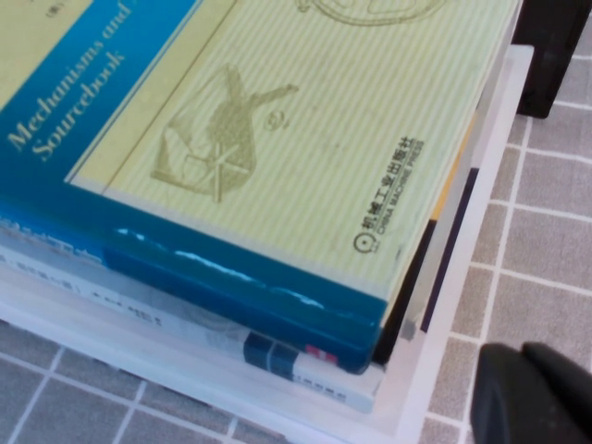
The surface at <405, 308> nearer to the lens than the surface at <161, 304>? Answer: Yes.
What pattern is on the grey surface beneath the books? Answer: A grid of pale lines
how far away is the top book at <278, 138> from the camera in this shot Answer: 18.2 cm.
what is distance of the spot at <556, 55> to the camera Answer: 28.0 cm.
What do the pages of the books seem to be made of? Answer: They seem to be made of paper.
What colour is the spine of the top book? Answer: Blue
